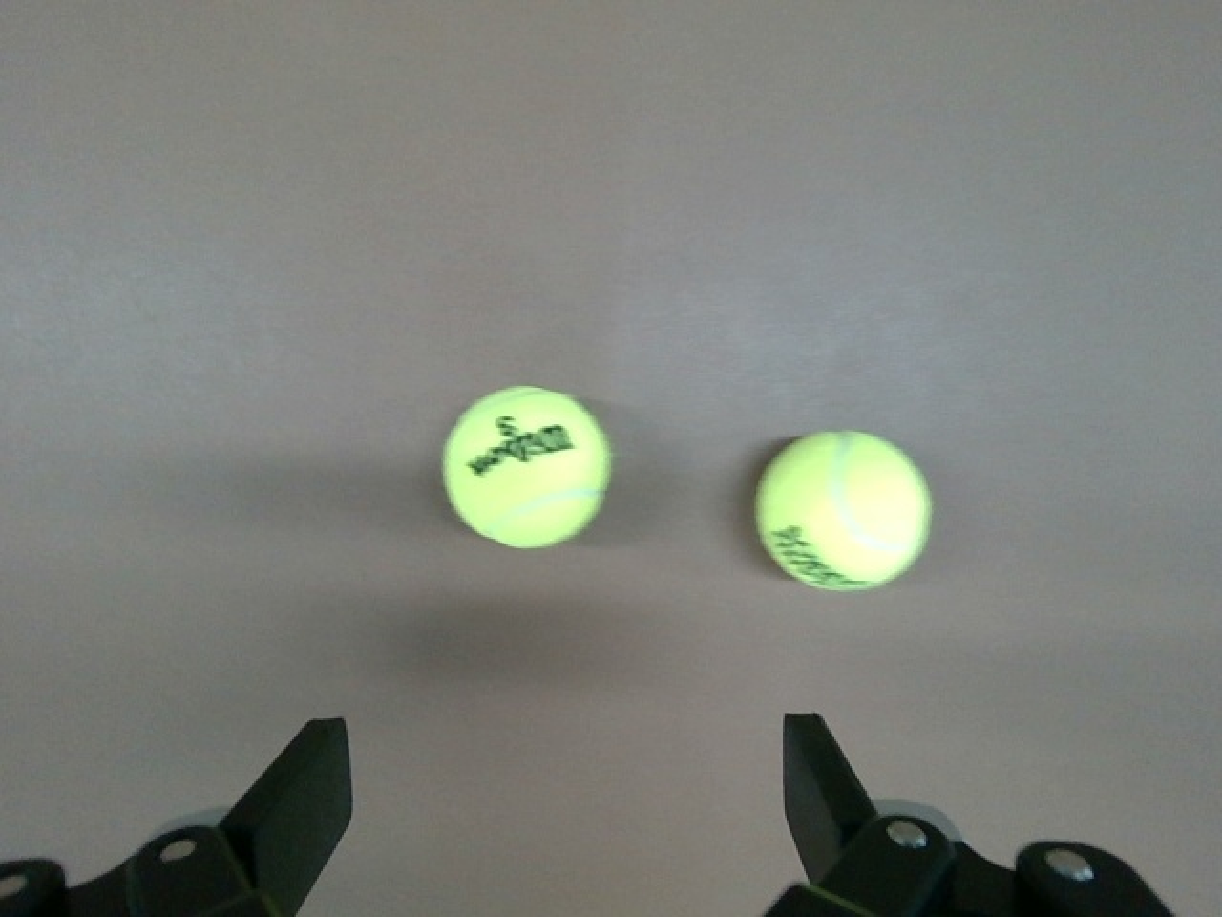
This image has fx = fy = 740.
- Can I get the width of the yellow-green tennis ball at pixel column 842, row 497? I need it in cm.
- ~7 centimetres
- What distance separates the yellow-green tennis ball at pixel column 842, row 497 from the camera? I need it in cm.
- ~29 centimetres
